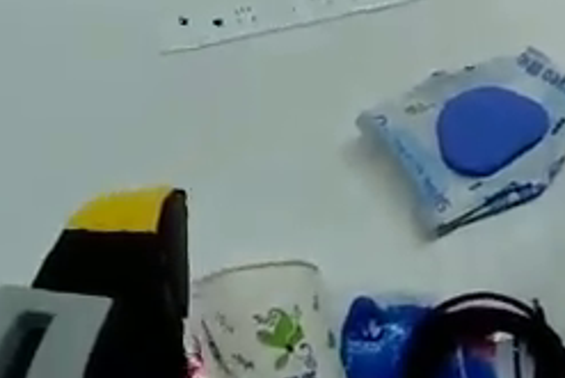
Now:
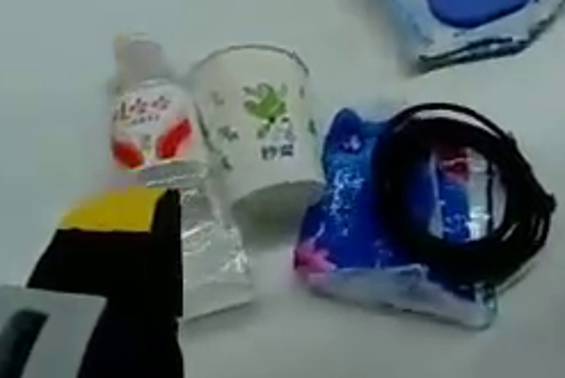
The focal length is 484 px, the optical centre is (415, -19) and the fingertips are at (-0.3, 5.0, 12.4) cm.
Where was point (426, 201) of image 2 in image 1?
out of view
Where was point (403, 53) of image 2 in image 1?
[418, 217]
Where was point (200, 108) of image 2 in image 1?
[208, 328]
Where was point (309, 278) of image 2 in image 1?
out of view
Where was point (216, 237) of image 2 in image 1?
out of view
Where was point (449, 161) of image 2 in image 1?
[476, 345]
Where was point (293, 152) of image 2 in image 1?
out of view
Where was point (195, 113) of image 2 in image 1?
[204, 333]
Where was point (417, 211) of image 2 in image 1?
out of view
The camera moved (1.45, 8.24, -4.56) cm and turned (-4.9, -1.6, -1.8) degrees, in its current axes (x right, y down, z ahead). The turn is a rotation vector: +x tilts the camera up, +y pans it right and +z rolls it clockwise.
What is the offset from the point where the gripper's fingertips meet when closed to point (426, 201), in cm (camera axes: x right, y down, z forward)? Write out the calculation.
In image 1: out of view, so can't triangulate
Depth by eye: about 25.6 cm
Right of the camera: about 0.6 cm
Down from the camera: about 12.6 cm
From the fingertips = (right, down, depth) - fingertips = (0.6, 12.6, 25.6) - (-0.3, 5.0, 12.4) = (0.9, 7.6, 13.2) cm
Would closing now pinch that exact spot? no
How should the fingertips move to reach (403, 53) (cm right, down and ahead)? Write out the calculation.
In image 1: (418, 217)
Lens distortion: too large to triangulate
Depth by eye: about 37.3 cm
Right of the camera = (x - centre x) * depth / focal length = (403 - 415) * 37.3 / 484 = -0.9 cm
Down from the camera = (y - centre y) * depth / focal length = (53 - (-19)) * 37.3 / 484 = 5.5 cm
From the fingertips = (right, down, depth) - fingertips = (-0.9, 5.5, 37.3) - (-0.3, 5.0, 12.4) = (-0.6, 0.5, 24.9) cm
Would closing now pinch that exact spot? no
